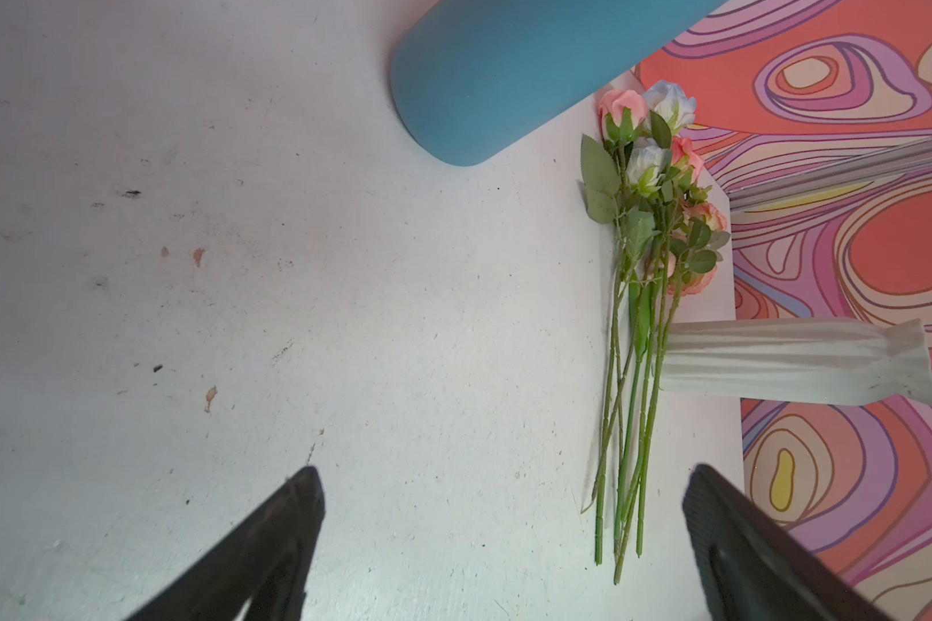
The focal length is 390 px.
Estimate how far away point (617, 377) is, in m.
0.417
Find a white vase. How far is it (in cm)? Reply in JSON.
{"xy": [843, 361], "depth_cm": 35.1}
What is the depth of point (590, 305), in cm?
41.3
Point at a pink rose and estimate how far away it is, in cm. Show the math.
Position in the image: (617, 98)
Endpoints: (599, 118), (645, 102)
Apparent size = sqrt((645 - 599)^2 + (118 - 102)^2) = 49 px
Real size: about 5.7 cm
Distance = focal length * real size / apparent size = 390 * 5.7 / 49 = 45.4 cm
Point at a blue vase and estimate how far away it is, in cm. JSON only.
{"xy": [568, 6], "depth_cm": 18.2}
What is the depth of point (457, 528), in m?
0.262
